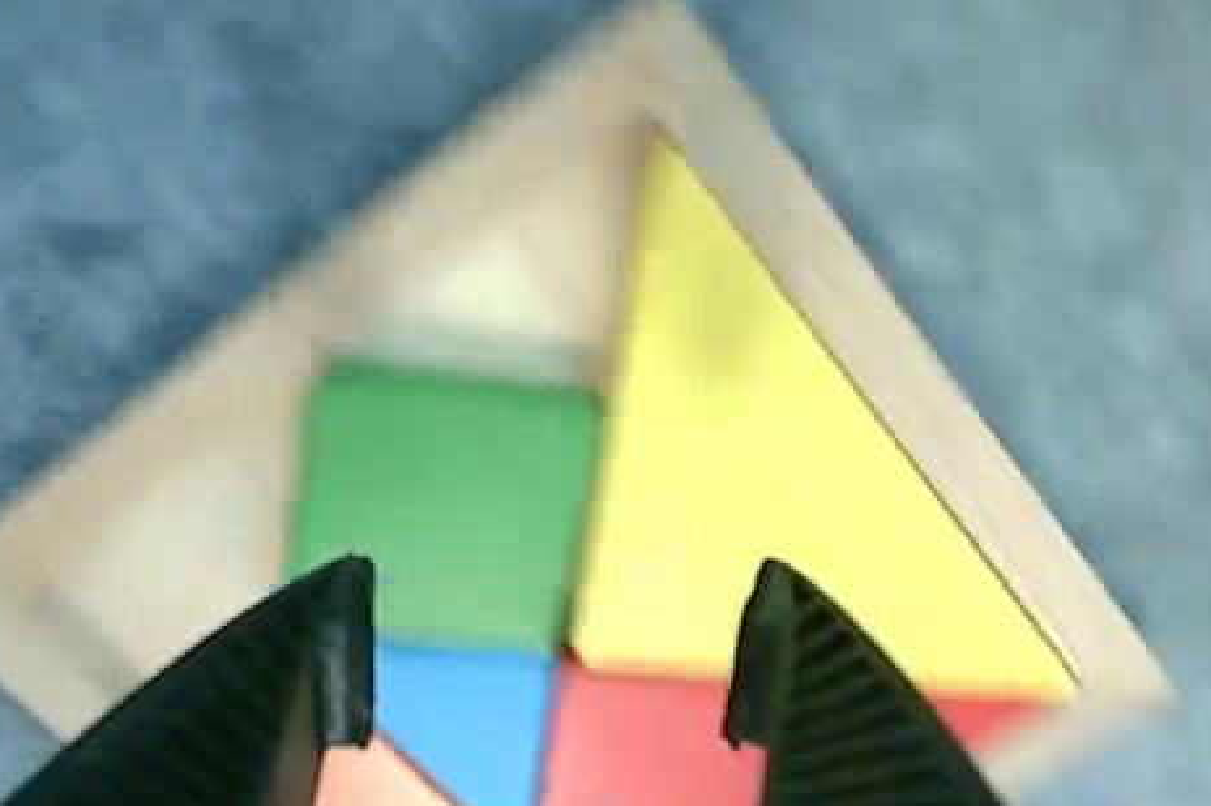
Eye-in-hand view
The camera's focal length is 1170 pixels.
(1) Slicing the image top to bottom at a point between the yellow triangle and the green square, would the yellow triangle be in the right or left half?
Solution: right
(2) Suppose the camera were aimed squarely at the green square. Which way, right or left, should it pan to center the yellow triangle?
Solution: right
